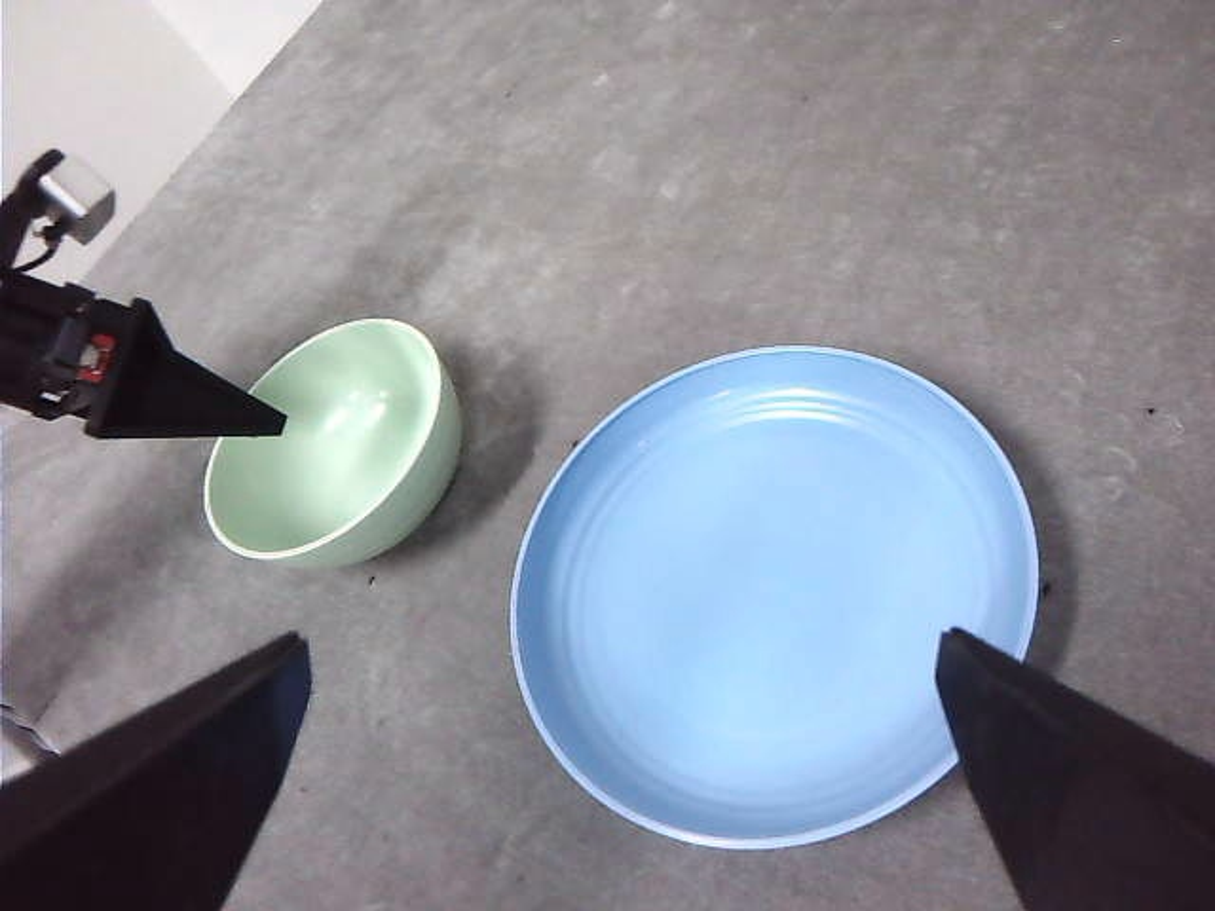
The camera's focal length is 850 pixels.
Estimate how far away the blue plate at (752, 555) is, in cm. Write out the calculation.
Physical size ≈ 19.6 cm
Opposite edges: (628, 819), (910, 373)
Size in pixels = sqrt((910 - 628)^2 + (819 - 373)^2) = 528 px
Depth = focal length * physical size / size in pixels = 850 * 19.6 / 528 = 31.6 cm
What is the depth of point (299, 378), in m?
0.474
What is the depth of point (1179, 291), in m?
0.335
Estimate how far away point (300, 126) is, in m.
0.706
